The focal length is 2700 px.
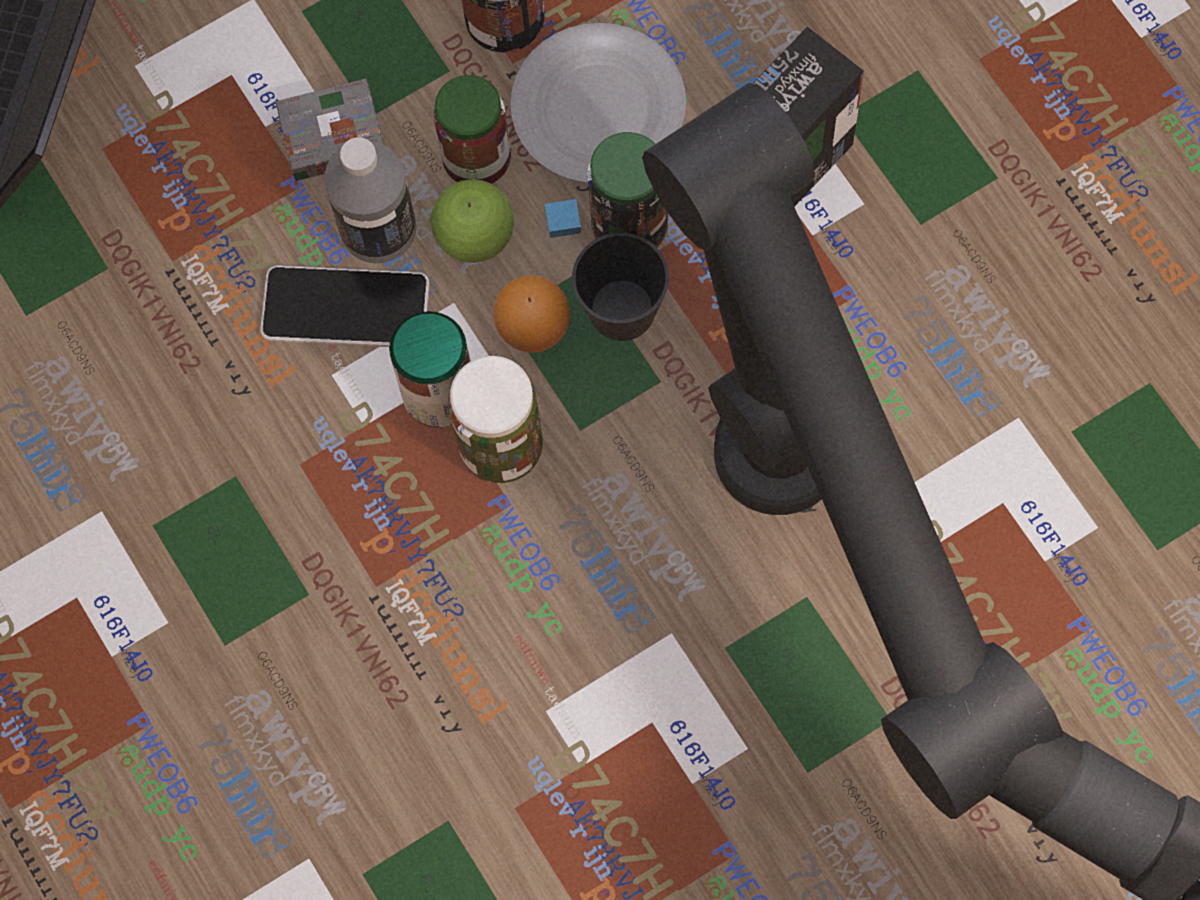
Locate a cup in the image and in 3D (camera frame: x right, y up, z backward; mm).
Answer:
(620,284), at (18, 148, -2415)

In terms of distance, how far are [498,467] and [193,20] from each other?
1.787ft

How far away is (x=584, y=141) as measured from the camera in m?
2.459

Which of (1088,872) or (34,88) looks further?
(34,88)

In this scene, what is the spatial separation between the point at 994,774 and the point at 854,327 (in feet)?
2.139

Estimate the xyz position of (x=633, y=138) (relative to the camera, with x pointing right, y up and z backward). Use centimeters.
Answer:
(2.9, 26.8, -231.8)

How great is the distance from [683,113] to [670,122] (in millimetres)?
14

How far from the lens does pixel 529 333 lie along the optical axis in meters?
2.351

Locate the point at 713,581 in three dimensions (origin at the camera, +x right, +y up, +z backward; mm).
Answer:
(98, -114, -2331)

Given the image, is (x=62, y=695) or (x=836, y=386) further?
(x=62, y=695)

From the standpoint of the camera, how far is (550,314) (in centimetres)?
235.1

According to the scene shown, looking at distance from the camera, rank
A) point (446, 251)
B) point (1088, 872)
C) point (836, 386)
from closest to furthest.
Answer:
point (836, 386) → point (1088, 872) → point (446, 251)

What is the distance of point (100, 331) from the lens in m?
2.419

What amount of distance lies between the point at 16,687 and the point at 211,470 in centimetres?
25.1

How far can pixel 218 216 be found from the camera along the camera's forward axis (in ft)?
8.040

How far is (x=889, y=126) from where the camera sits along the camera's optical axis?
2.460 meters

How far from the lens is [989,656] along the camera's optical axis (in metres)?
1.859

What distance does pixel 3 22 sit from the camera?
8.214 ft

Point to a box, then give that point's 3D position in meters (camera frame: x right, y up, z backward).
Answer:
(325,125), at (-0.249, 0.294, -2.447)
